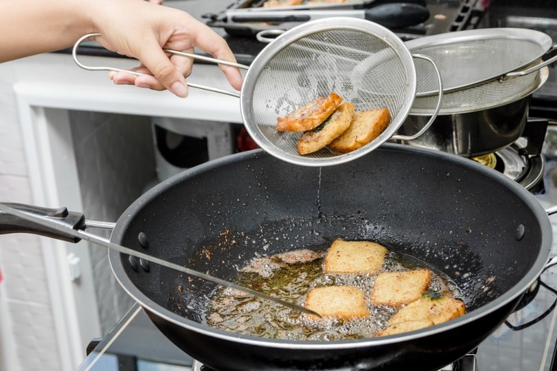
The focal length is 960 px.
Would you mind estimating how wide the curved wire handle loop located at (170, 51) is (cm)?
3 cm
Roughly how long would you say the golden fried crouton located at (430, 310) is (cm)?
7 cm
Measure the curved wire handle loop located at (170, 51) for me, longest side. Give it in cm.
18 cm
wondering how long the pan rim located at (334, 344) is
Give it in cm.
33 cm
